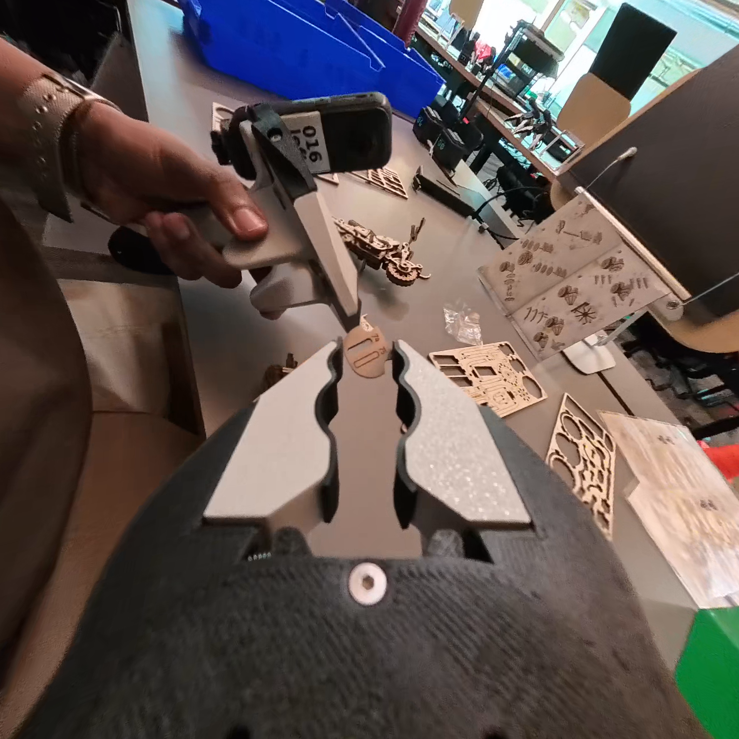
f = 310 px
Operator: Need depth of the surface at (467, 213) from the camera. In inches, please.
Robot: 24.7 in
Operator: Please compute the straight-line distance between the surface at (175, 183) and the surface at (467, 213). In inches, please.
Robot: 23.1 in
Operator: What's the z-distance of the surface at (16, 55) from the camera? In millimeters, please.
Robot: 166 mm
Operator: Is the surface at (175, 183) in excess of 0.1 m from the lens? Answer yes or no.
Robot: Yes
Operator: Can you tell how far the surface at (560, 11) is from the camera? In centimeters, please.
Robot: 490.4 cm
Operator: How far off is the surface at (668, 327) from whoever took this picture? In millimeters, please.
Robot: 391 mm
